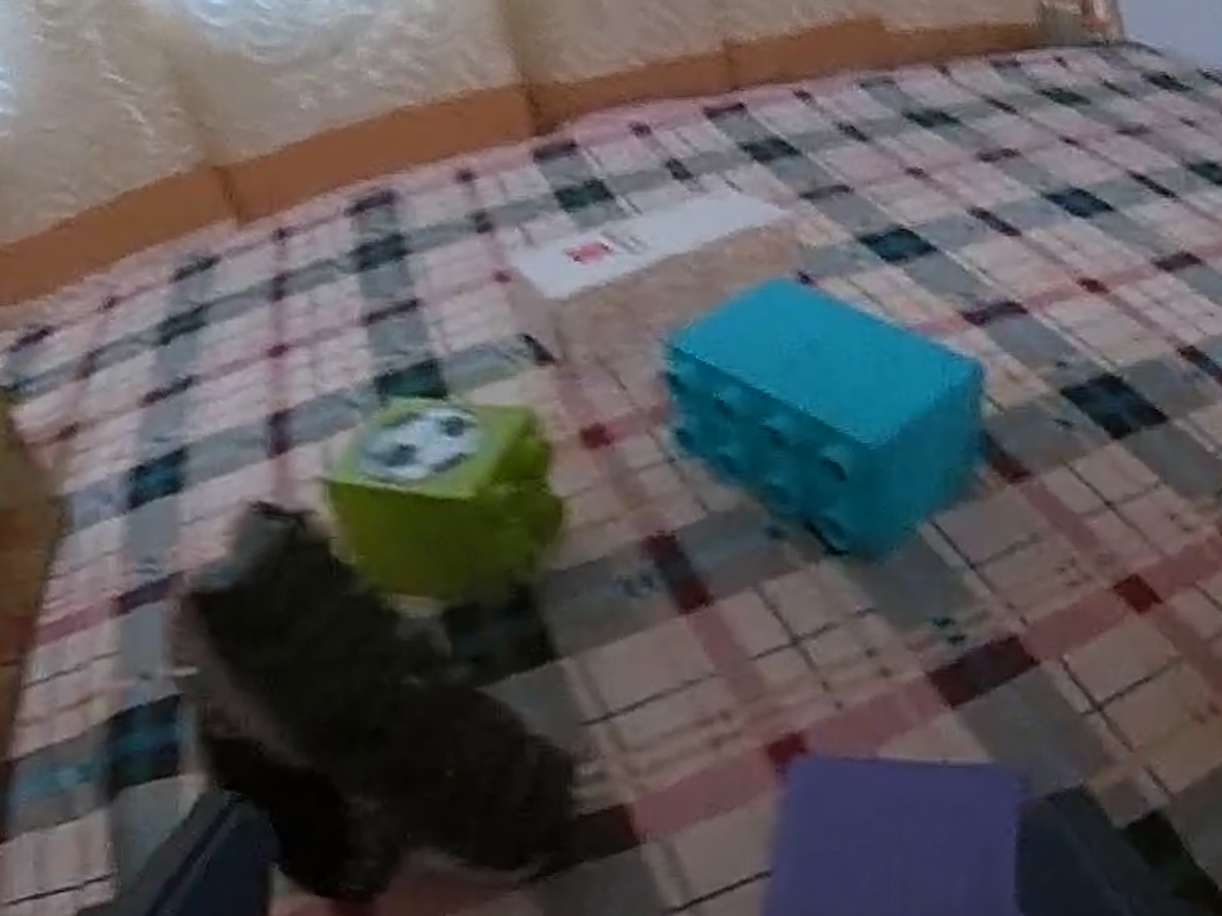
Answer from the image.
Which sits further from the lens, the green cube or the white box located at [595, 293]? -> the white box
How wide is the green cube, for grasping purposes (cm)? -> 5.1cm
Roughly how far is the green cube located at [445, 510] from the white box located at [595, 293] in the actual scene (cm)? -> 9.5cm
